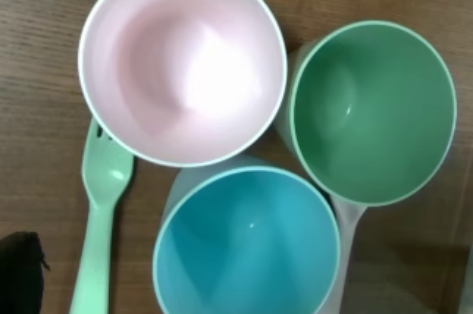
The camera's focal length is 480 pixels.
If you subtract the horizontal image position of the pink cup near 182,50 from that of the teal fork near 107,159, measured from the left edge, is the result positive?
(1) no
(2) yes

1

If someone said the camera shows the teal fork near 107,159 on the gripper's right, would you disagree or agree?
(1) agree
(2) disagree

2

